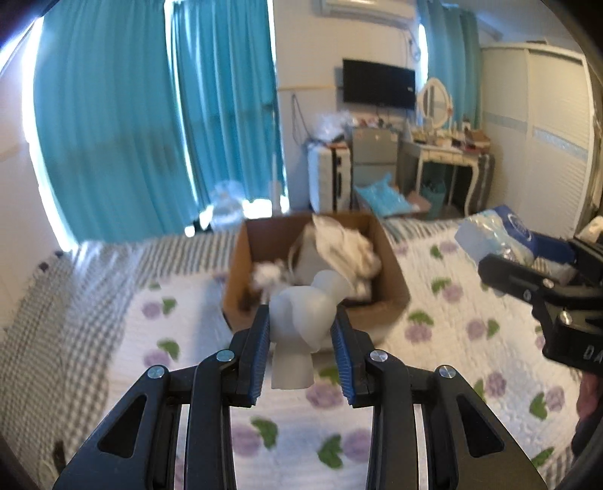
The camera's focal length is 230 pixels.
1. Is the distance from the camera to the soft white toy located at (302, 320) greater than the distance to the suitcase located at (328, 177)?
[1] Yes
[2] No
[2] No
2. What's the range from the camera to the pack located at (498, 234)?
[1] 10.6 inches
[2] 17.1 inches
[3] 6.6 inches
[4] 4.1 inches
[4] 4.1 inches
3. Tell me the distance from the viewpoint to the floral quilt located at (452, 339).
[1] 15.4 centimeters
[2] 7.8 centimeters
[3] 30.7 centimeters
[3] 30.7 centimeters
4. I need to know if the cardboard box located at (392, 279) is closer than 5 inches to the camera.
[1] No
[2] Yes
[1] No
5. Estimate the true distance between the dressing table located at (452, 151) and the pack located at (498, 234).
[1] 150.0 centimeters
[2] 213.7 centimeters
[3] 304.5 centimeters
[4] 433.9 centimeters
[2] 213.7 centimeters
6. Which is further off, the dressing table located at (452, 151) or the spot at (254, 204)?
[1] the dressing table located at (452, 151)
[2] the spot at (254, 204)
[2] the spot at (254, 204)
